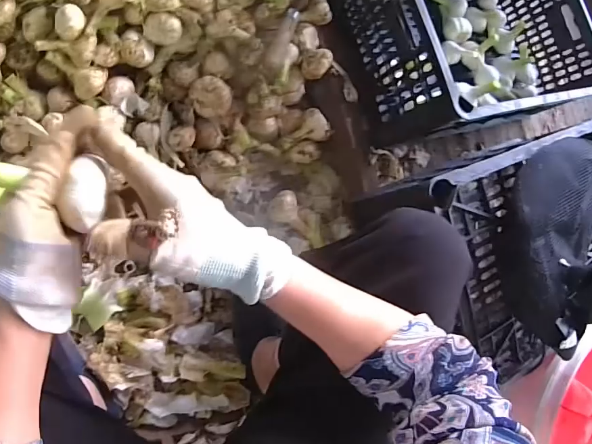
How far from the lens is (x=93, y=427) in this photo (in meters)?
0.368

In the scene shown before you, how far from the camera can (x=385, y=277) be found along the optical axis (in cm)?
36.6

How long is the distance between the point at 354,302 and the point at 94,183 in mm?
206

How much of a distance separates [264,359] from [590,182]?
1.706 feet

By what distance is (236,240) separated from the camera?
0.935 ft

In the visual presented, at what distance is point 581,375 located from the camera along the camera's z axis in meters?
0.447

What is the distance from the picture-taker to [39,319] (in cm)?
24.5

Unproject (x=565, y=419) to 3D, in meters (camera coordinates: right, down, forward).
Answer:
(0.361, 0.265, 0.425)

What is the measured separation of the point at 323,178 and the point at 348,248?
1.103ft

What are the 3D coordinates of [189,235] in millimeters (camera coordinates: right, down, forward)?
(-69, 9, 268)

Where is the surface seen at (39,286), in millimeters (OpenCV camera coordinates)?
(-169, 45, 238)

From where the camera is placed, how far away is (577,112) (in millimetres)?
845

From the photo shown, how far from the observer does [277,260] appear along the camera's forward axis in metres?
0.290

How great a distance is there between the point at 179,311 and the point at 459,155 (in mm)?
547

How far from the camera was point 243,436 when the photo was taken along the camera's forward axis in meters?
0.474

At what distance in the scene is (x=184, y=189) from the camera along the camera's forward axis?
0.927 ft
